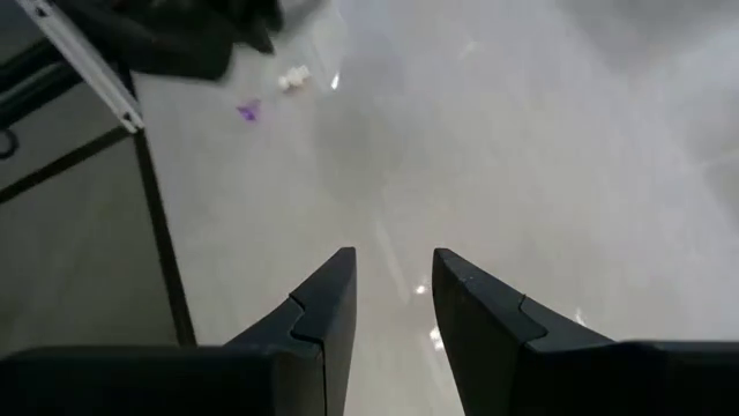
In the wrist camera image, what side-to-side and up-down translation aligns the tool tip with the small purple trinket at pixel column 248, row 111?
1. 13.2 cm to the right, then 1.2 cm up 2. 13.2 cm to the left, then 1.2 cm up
2
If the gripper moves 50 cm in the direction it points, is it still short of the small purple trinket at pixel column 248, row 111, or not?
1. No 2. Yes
1
